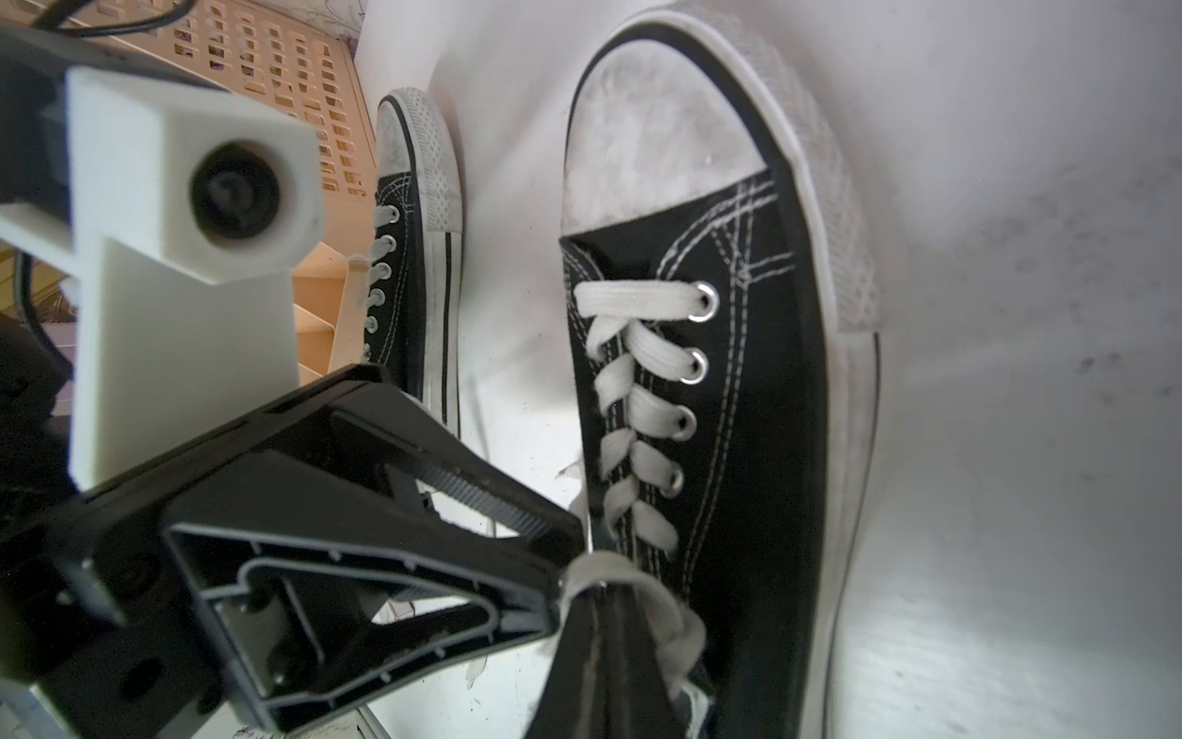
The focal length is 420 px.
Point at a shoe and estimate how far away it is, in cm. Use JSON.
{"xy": [720, 268], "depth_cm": 10.0}
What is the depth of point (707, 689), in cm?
11.5
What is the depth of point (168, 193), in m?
0.079
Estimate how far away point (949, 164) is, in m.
0.089
